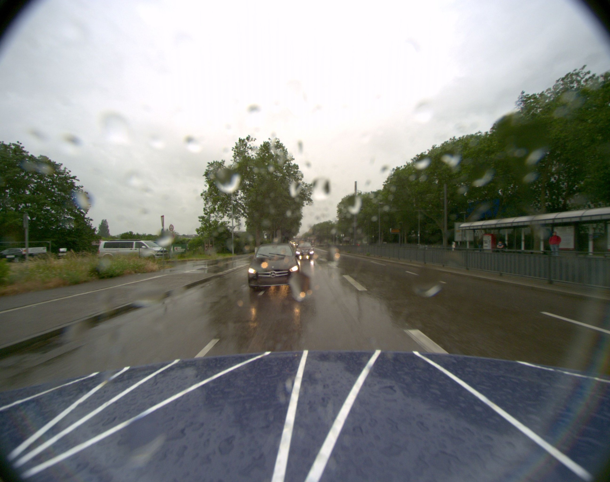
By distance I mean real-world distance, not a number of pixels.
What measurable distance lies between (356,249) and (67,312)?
22249 millimetres

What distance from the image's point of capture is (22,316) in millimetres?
4758

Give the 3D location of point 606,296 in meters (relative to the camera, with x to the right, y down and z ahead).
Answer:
(7.31, 1.29, 5.22)

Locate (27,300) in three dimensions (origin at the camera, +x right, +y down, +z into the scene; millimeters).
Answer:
(-7807, 1598, 6001)

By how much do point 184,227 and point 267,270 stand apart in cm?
1675

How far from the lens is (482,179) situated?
2608 centimetres

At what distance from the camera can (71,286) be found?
291 inches

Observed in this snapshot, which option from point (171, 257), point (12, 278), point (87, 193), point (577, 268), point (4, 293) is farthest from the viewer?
point (87, 193)

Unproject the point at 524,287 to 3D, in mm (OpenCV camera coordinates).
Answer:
(6595, 1332, 6458)

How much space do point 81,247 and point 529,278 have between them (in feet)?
174

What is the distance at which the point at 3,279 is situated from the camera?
6515mm

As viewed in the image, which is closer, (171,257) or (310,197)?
(171,257)

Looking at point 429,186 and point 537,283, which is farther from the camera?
point 429,186

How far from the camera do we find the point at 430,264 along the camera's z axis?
1133cm

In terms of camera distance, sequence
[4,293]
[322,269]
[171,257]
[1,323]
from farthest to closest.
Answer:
1. [171,257]
2. [322,269]
3. [4,293]
4. [1,323]

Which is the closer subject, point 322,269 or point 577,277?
point 577,277

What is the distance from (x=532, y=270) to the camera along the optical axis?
6.57m

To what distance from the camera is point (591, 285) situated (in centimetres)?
532

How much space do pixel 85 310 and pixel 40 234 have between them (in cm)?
3766

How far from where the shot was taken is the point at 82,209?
33.9 m

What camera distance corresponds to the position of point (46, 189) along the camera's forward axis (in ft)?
100

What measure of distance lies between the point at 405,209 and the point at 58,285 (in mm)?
58379

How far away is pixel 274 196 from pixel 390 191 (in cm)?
2529
